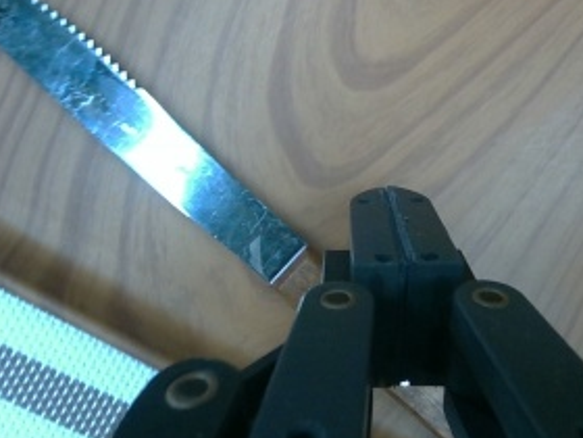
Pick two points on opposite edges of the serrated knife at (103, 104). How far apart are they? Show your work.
True size ≈ 1.5 cm
Edge pixels: (85, 125), (127, 79)
Size in pixels = sqrt((127 - 85)^2 + (125 - 79)^2) = 62 px
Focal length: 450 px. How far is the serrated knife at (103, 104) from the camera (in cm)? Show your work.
Distance from the camera = focal length * true size / size in pixels = 450 * 1.5 / 62 = 10.9 cm
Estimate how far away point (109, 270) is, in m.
0.106
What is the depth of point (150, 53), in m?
0.107
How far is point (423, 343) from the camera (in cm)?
7.8
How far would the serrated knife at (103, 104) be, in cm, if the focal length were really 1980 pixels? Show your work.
Distance from the camera = focal length * true size / size in pixels = 1980 * 1.5 / 62 = 47.9 cm
